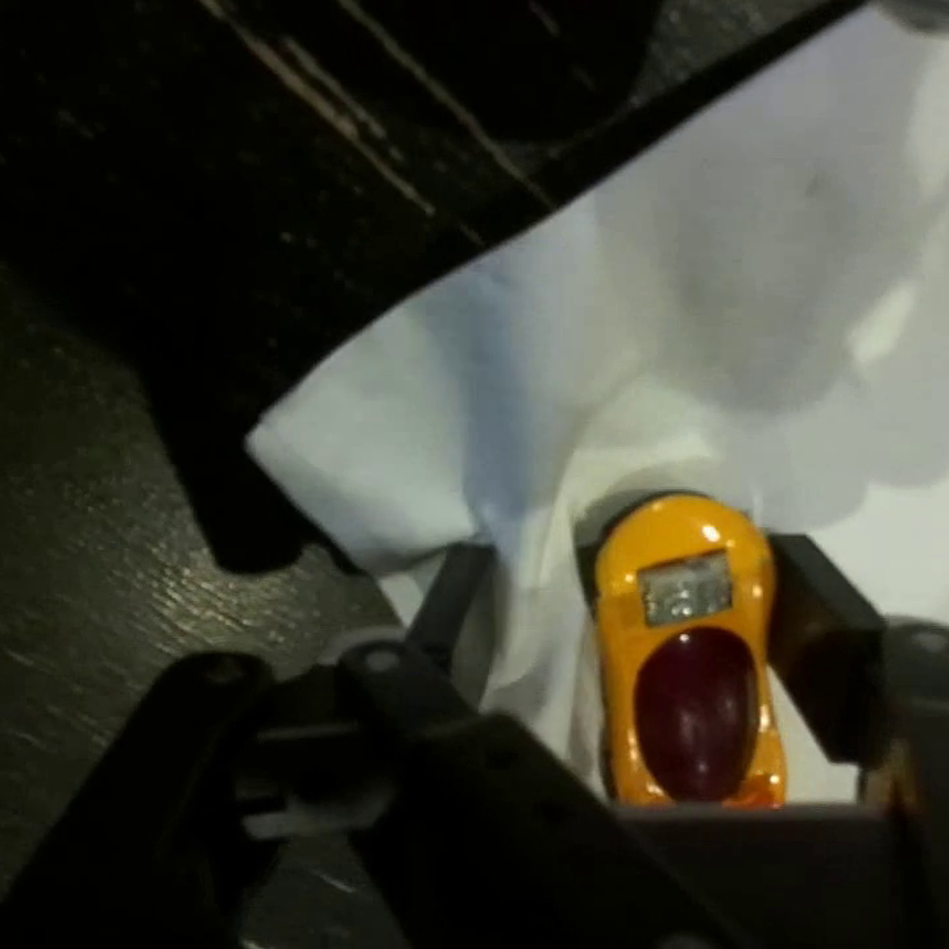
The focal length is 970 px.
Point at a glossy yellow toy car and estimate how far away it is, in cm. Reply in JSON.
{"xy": [684, 564], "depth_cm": 15.2}
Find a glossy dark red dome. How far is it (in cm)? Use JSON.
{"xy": [695, 683], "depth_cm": 15.4}
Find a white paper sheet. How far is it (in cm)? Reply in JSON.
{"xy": [877, 320], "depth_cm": 15.7}
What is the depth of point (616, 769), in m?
0.161
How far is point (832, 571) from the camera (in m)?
0.148
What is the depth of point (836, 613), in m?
0.136
